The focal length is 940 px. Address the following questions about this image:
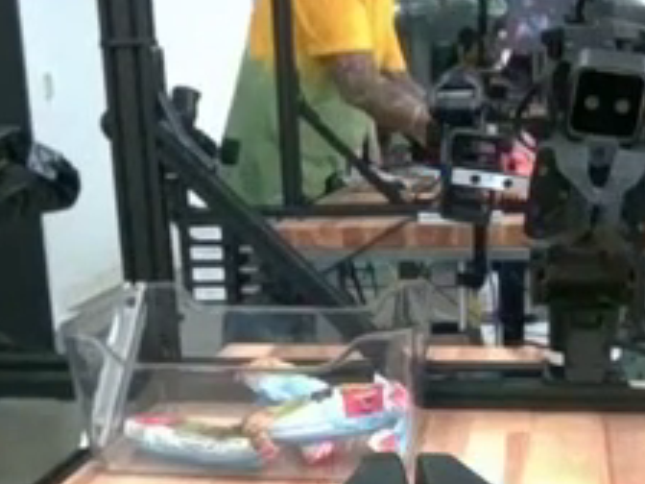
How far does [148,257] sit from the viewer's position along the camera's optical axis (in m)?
0.79

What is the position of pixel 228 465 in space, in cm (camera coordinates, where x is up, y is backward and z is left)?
(-15.5, -64.2, 6.5)

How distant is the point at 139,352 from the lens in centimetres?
77.8

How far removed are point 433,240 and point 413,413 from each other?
109.9 centimetres

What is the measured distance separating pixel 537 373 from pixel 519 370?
0.02 metres

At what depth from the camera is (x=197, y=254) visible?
2.762ft

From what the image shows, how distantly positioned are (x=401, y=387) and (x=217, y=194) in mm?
233

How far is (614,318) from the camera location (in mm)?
734

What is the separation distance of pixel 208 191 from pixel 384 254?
1.04m

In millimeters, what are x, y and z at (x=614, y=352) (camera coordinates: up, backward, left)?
(-89, -742, -234)

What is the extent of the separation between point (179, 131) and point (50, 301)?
296.5 centimetres

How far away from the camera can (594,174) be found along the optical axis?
1.888ft

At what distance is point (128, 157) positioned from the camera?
0.78 m

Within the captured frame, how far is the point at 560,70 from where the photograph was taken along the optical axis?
24.23 inches

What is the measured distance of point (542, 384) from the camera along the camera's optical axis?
2.452 ft

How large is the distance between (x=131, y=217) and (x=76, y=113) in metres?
3.06

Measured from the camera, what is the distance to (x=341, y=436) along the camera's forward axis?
0.64 meters

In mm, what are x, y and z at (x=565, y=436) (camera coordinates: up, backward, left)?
(-145, -684, -181)
